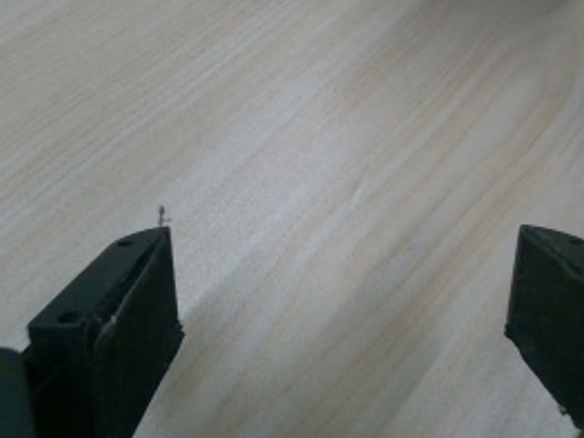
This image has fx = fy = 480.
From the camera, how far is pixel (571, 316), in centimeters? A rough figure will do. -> Around 7 centimeters
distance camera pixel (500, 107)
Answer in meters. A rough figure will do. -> Around 0.15 meters
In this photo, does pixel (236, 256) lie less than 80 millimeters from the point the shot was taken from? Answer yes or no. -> No
